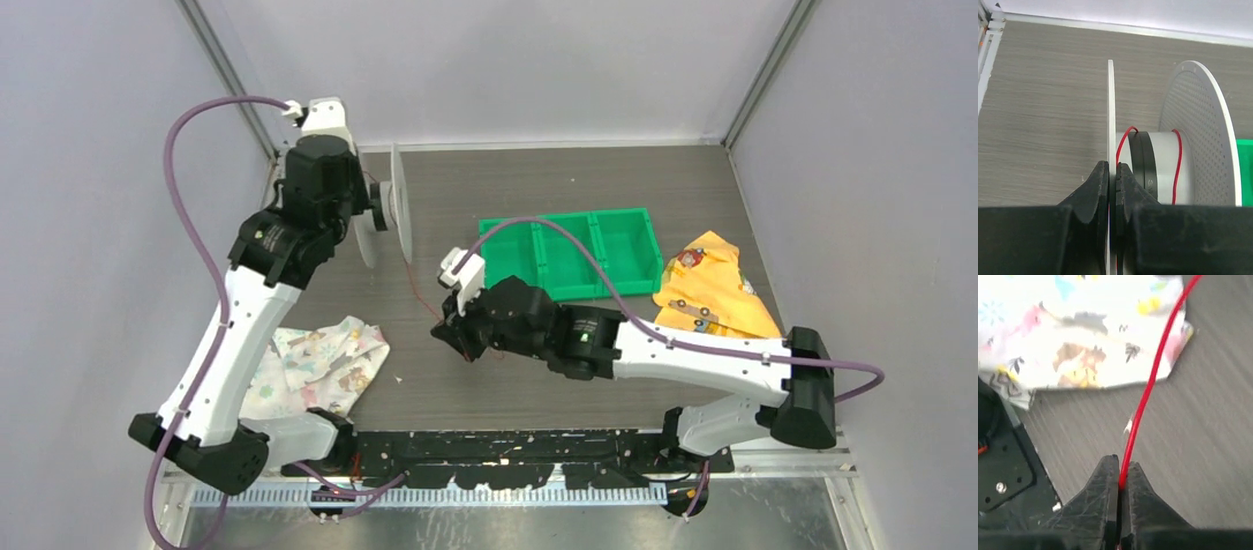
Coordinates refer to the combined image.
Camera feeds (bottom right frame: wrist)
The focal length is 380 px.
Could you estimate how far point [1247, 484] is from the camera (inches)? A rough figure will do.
about 14 inches
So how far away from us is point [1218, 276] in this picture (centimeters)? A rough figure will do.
about 43 centimeters
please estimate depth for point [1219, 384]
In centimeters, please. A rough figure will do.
about 39 centimeters
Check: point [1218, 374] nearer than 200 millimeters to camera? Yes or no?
no
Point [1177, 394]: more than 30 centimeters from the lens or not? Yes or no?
yes
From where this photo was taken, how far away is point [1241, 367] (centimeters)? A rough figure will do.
about 39 centimeters
